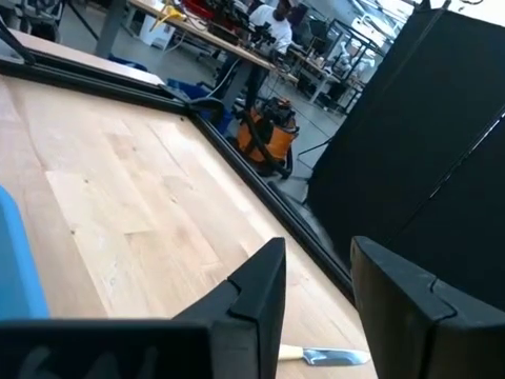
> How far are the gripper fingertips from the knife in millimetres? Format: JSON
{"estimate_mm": 281}
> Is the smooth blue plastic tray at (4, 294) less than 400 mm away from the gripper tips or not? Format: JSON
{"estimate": true}
